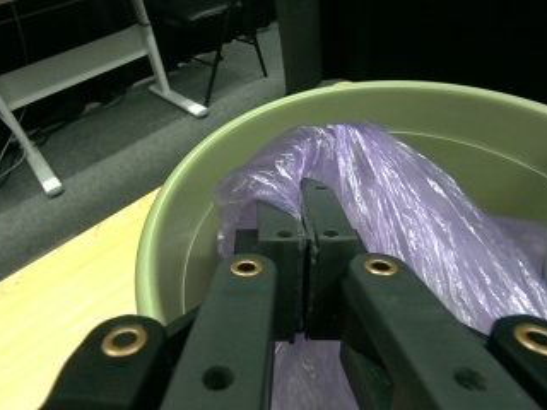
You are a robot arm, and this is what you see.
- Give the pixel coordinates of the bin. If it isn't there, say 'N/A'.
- 183,187
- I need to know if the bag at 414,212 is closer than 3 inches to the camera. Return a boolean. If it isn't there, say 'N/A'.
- false
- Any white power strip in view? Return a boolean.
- false
